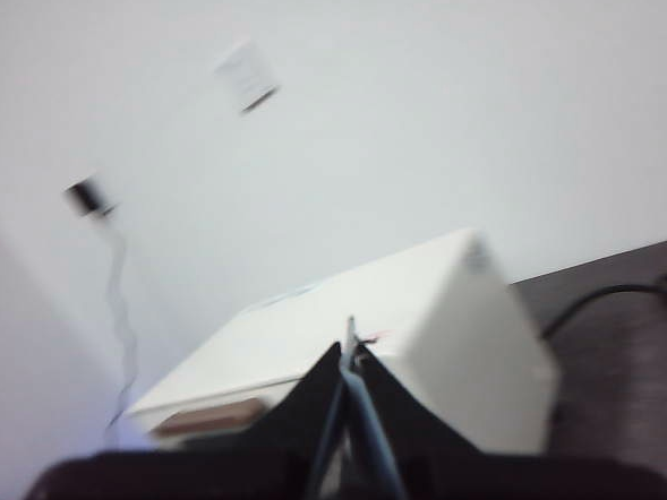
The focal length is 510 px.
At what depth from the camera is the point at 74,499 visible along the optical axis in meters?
0.053

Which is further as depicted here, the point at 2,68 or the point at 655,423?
the point at 2,68

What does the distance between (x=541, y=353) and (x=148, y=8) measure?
776mm

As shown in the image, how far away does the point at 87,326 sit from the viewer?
1.229 meters

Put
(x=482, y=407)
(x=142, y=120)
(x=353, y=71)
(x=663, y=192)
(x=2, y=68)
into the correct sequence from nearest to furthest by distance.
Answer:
1. (x=482, y=407)
2. (x=663, y=192)
3. (x=353, y=71)
4. (x=142, y=120)
5. (x=2, y=68)

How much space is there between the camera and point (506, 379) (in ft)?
1.397

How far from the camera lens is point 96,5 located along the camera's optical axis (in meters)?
0.869

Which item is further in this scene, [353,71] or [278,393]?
[353,71]

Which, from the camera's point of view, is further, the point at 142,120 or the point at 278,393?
the point at 142,120

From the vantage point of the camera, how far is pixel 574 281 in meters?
0.716

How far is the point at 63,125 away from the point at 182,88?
295mm

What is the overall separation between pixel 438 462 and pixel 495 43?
27.55 inches

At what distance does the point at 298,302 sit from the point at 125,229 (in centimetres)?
62.7

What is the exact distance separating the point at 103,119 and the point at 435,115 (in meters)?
0.617

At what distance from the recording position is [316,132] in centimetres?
81.4

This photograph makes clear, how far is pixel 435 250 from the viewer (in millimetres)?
480

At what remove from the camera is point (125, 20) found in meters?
0.862

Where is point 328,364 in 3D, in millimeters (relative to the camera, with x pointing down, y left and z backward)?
(25, 1, -112)

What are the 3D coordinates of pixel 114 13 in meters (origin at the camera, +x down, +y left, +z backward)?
(-0.392, 0.360, -0.863)

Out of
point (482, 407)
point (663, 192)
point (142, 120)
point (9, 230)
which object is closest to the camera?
point (482, 407)

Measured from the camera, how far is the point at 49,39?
3.060 ft

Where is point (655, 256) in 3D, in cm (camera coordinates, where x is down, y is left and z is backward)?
(0.8, -42.3, -66.2)

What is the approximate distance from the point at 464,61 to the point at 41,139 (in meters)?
0.831
